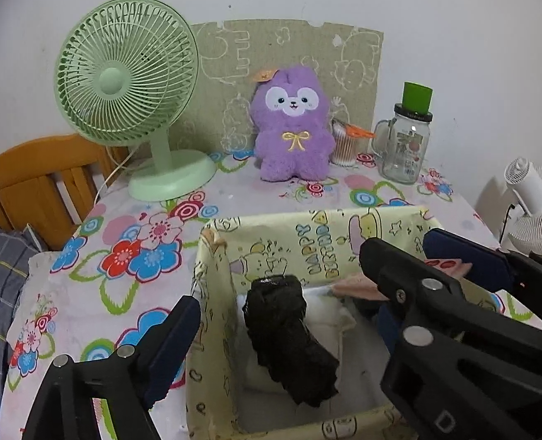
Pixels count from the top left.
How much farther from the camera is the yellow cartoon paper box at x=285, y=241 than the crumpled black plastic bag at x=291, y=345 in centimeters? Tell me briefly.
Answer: Close to 5.5 cm.
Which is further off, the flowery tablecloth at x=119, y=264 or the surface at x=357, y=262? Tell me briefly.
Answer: Probably the flowery tablecloth at x=119, y=264.
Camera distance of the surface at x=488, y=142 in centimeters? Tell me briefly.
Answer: Depth: 49.8 cm.
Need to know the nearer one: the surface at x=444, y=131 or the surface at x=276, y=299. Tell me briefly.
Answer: The surface at x=276, y=299 is in front.
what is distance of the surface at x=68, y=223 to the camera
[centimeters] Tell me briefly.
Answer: The surface at x=68, y=223 sits about 62.8 cm away.
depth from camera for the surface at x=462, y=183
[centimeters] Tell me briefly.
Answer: Approximately 58.5 cm.
